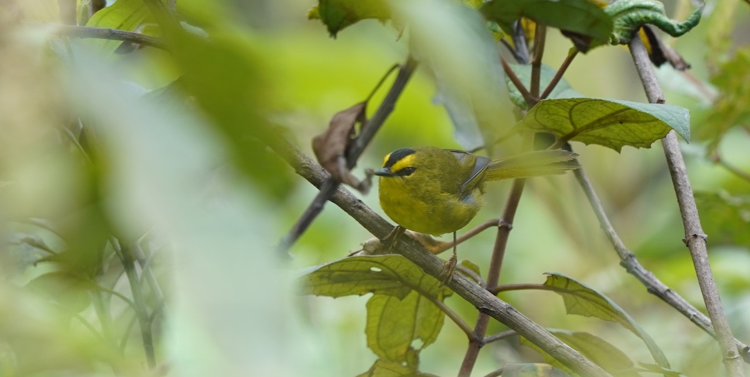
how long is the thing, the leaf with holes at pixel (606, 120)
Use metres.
0.092 meters.
